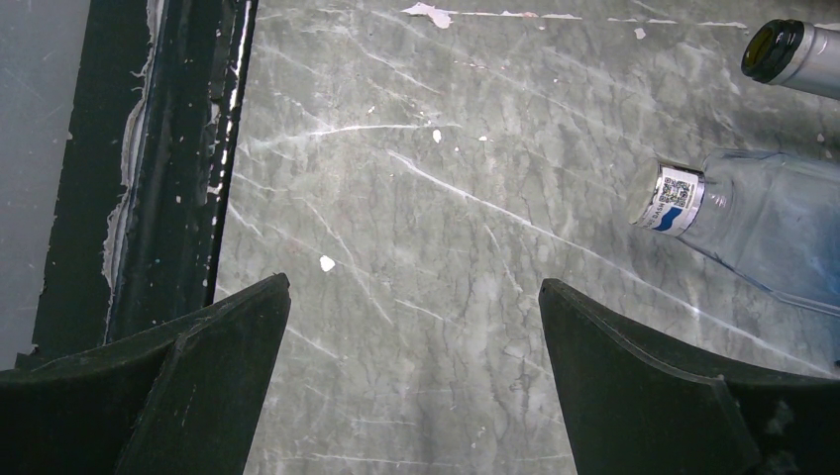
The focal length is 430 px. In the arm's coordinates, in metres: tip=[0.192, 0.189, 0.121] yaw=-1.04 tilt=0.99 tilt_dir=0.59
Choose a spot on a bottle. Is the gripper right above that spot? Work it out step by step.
Bottle: pixel (751, 210)
Where the gripper would land: (436, 287)
Gap right in the image ≈ 0.138 m
Gap up in the image ≈ 0.034 m
Image right, in the arm's axes = (cos(yaw), sin(yaw)) = (cos(-1.04), sin(-1.04)) = (0.506, -0.862)
Image up, in the arm's axes = (-sin(yaw), cos(yaw)) = (0.862, 0.506)
Move = gap right × image right + gap up × image up = 0.138 × (0.506, -0.862) + 0.034 × (0.862, 0.506) = (0.099, -0.102) m
Target = tip + move = (0.192, 0.189) + (0.099, -0.102) = (0.291, 0.087) m
Length of the move = √(0.099² + (-0.102)²) = 0.142 m
Lined up (within 0.02 m)? 0.142 ≥ 0.02, so no
